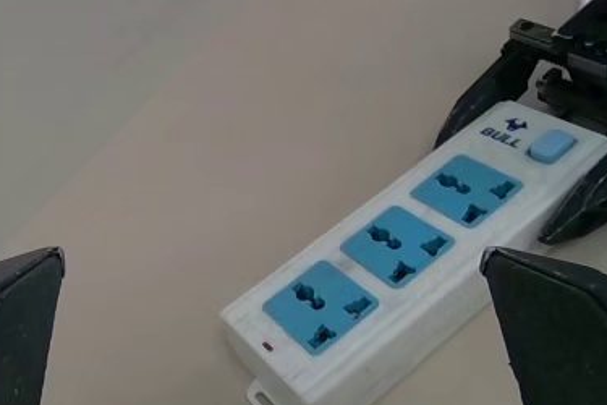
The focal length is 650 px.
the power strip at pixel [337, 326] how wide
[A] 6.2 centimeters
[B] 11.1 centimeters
[A] 6.2 centimeters
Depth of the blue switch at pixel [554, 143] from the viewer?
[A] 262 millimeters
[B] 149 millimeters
[A] 262 millimeters
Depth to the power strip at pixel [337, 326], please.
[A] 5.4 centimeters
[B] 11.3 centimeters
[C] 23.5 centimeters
[C] 23.5 centimeters
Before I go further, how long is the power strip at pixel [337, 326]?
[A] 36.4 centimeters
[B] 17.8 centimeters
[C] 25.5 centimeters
[B] 17.8 centimeters
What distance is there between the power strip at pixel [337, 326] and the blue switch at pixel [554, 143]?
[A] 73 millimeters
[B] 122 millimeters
[B] 122 millimeters
